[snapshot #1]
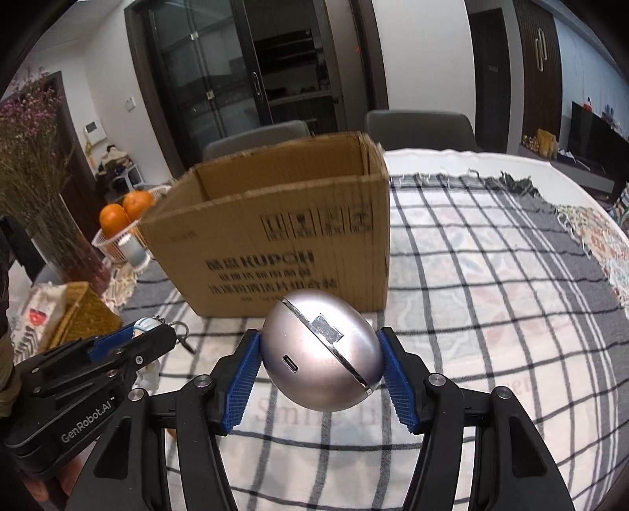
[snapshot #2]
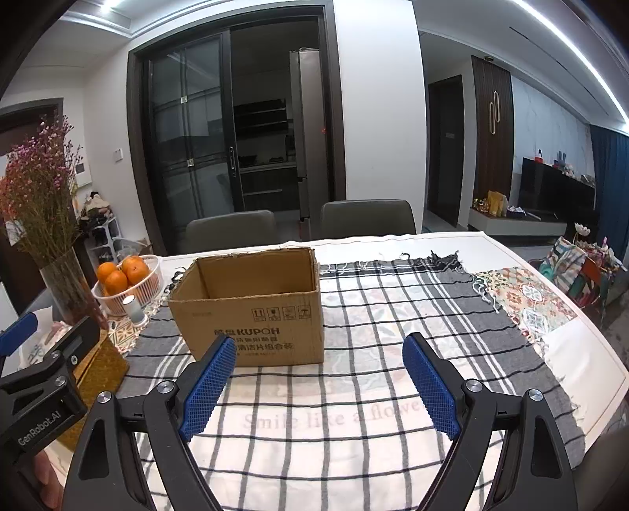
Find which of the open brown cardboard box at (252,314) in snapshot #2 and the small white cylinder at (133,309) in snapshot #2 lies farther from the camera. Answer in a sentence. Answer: That would be the small white cylinder.
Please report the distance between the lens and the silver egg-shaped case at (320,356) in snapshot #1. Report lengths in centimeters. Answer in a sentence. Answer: The depth is 9.2 cm.
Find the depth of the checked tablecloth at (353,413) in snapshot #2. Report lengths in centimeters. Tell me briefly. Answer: About 30.4 cm from the camera.
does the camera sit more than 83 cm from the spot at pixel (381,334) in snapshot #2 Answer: Nope
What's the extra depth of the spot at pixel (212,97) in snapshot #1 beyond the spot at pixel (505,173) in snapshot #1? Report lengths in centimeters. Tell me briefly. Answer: Around 77.6 cm deeper.
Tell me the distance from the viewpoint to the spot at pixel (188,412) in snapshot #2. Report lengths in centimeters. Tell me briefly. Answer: About 6.1 cm from the camera.
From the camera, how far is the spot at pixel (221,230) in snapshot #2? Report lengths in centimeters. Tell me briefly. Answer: 83.5 cm from the camera.
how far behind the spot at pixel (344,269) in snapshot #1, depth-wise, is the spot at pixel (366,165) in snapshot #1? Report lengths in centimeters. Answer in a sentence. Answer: It's 5.1 cm farther away.
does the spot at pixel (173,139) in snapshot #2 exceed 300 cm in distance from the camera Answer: Nope
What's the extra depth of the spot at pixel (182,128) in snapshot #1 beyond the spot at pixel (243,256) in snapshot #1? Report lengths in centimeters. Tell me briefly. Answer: Looks like 113.5 cm.
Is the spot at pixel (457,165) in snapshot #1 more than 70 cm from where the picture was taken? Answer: Nope
